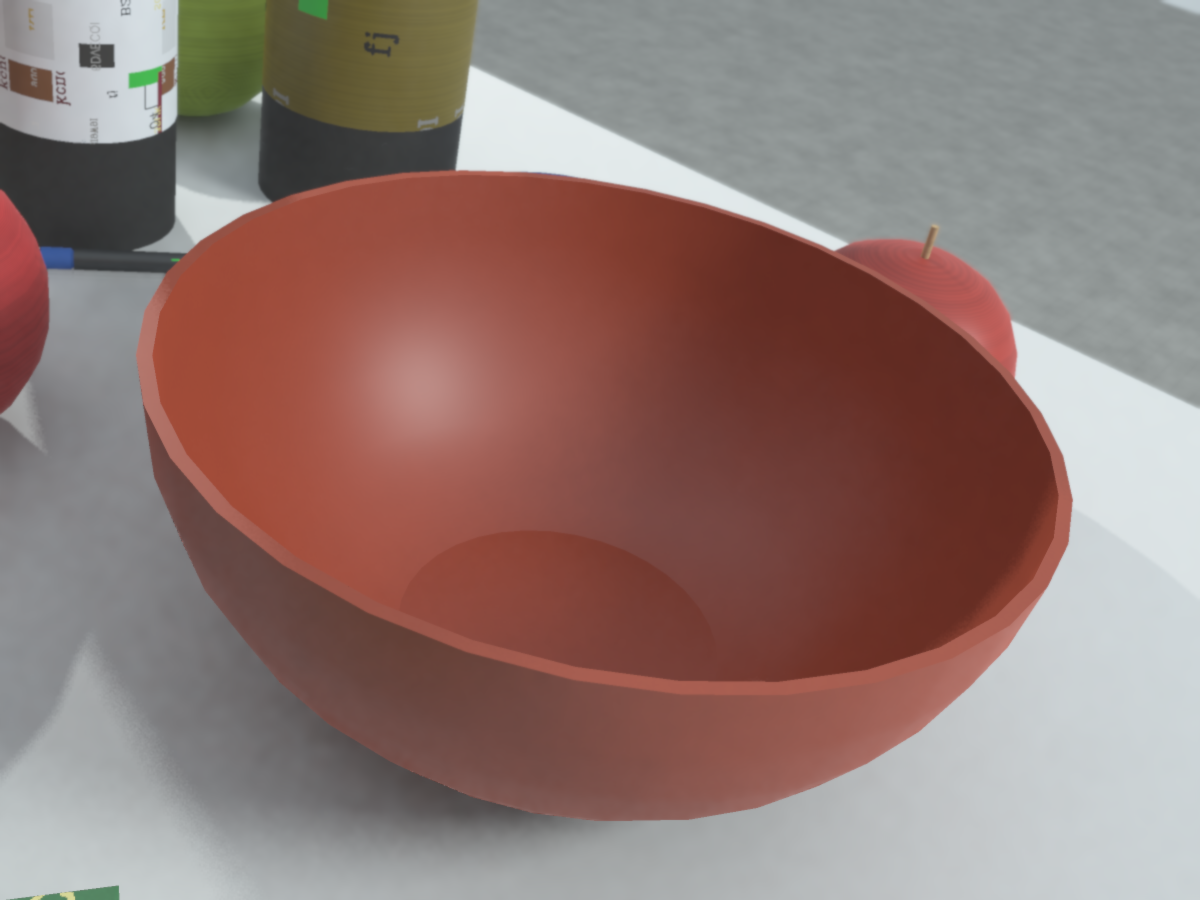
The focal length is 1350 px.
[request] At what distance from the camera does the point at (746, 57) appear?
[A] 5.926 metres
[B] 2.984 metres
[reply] B
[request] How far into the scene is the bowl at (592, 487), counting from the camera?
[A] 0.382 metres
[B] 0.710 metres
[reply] A
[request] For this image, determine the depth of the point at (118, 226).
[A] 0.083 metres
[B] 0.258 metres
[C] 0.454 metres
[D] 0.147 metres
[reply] C
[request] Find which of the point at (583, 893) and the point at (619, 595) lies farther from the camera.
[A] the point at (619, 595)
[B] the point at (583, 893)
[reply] A
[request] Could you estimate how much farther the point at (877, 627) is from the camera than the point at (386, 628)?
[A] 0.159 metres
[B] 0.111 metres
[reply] B
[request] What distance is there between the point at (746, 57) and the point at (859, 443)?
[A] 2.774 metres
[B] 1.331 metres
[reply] A
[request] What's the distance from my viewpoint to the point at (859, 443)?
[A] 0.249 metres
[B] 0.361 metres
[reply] B
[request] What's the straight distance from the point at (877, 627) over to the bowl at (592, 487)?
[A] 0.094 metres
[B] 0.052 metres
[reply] A
